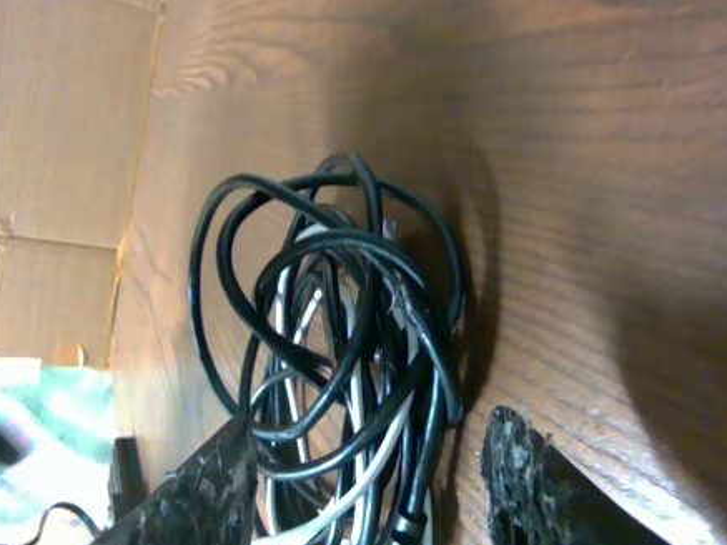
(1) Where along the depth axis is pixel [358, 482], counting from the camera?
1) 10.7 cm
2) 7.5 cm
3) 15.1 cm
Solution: 2
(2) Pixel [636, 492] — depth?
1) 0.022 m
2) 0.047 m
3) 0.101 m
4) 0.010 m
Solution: 3
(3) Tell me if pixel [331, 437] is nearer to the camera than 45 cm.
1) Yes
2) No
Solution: 1
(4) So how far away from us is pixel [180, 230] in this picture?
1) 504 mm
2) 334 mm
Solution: 1
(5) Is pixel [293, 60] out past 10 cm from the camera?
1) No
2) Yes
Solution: 2
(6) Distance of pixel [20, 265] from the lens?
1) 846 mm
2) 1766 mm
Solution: 1
